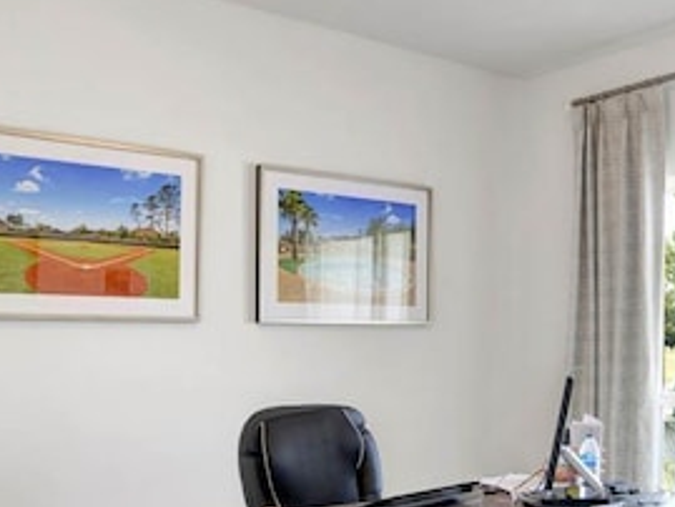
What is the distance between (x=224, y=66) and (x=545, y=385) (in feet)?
7.04

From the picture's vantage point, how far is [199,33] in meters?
3.62

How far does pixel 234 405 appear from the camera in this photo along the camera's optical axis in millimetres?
3571

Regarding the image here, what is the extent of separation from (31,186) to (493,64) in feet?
7.63

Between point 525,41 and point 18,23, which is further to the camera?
point 525,41

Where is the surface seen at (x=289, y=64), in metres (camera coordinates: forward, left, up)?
(3.84, 0.19, 0.81)

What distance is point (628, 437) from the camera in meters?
3.60

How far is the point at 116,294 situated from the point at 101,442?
1.85 ft

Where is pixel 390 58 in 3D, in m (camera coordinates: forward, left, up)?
(4.15, -0.27, 0.92)

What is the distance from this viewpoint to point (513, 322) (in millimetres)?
4396

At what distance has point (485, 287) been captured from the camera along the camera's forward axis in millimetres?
4431

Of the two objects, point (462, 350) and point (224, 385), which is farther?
point (462, 350)

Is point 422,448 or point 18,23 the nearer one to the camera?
point 18,23

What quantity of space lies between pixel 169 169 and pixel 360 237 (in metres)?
0.94

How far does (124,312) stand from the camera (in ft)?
10.9

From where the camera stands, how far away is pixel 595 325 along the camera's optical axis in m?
3.82

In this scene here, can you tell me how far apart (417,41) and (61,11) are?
5.13 ft

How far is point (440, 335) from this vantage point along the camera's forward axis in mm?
4232

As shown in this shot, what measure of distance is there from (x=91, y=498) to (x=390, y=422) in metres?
1.42

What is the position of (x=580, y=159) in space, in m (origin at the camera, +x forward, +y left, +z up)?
(4.02, -1.18, 0.45)

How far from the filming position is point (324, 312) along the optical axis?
3.81 metres
